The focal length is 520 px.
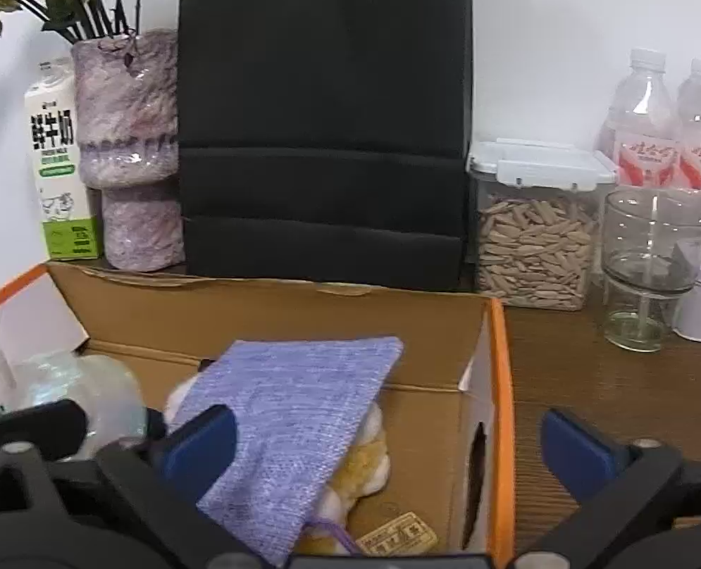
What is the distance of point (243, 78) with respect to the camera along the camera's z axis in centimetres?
40.7

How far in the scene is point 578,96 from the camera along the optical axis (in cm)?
43.6

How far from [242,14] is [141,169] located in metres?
0.172

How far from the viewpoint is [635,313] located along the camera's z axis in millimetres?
358

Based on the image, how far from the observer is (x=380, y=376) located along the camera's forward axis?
230 millimetres

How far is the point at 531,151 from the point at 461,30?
13.3cm

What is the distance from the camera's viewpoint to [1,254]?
74.3cm

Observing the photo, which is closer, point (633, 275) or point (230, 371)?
point (230, 371)

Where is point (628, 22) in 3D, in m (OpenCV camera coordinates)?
(0.252, -0.245, 0.391)

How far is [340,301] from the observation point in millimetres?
307

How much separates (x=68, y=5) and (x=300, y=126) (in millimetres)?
284

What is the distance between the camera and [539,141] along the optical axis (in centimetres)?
46.6

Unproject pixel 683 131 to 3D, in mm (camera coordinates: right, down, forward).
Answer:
(290, -137, 380)

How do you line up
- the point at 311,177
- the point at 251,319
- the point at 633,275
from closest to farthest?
1. the point at 251,319
2. the point at 633,275
3. the point at 311,177

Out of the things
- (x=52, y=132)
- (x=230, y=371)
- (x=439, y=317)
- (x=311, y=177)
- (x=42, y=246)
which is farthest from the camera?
(x=42, y=246)

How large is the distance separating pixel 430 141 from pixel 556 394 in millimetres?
204

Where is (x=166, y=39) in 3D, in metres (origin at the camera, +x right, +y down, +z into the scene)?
(-0.177, -0.229, 0.434)

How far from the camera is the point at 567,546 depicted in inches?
2.29

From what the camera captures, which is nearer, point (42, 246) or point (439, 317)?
point (439, 317)

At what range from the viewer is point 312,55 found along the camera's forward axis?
38.4cm

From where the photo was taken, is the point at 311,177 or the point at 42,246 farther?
the point at 42,246

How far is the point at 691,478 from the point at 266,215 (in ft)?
1.338

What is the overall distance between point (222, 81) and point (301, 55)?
7.4cm
